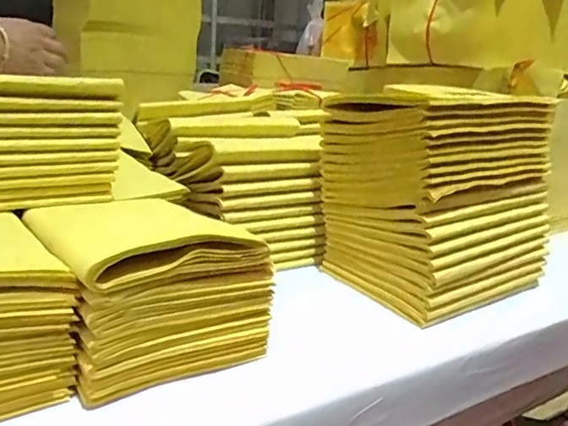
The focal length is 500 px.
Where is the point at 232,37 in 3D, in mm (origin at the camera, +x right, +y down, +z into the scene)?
(-268, -898, 2569)

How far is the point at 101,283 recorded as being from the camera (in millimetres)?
243

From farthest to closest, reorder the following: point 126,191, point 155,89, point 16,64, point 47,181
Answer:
point 155,89 > point 16,64 > point 126,191 > point 47,181

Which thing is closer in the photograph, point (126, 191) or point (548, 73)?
point (126, 191)

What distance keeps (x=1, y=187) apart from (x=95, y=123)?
0.081m

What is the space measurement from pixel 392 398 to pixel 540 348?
0.525 feet

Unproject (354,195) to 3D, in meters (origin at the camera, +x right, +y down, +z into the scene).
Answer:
(0.059, -0.014, 0.427)

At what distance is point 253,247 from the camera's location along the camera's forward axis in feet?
0.973

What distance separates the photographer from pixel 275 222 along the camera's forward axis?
0.465 metres

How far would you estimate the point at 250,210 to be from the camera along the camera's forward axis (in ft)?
1.472

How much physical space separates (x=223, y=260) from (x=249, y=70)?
2.826 ft

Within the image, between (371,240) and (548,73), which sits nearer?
(371,240)

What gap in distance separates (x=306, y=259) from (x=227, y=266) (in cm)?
19.7

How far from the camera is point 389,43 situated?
123.3 cm

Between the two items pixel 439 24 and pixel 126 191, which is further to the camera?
pixel 439 24

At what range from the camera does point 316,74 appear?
113.8 centimetres

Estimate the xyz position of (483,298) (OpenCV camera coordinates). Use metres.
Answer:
(0.162, 0.070, 0.421)

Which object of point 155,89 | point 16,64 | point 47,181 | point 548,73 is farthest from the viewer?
point 548,73

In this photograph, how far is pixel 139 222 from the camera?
1.400 feet

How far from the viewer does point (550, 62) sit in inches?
47.77

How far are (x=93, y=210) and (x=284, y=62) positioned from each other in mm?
740

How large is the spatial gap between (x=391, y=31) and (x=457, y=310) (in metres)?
0.977

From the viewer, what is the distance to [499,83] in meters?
1.139
